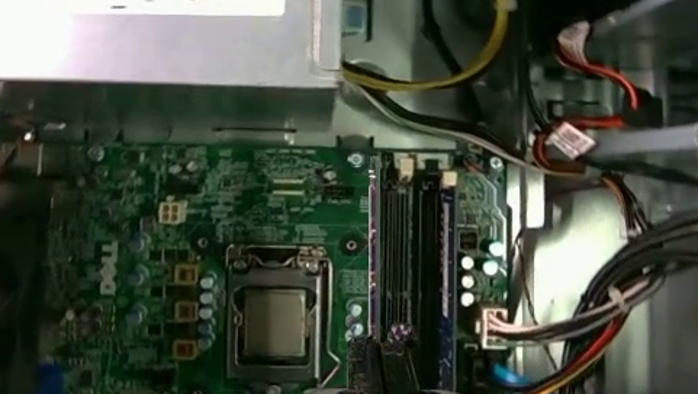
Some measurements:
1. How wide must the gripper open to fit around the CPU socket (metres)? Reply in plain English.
To grasp the CPU socket, the gripper must open about 0.046 m.
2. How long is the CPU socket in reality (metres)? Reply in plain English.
The longest visible dimension of the CPU socket is 0.066 m.
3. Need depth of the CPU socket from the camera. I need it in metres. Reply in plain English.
Measured from the camera, the CPU socket is 0.284 m away.
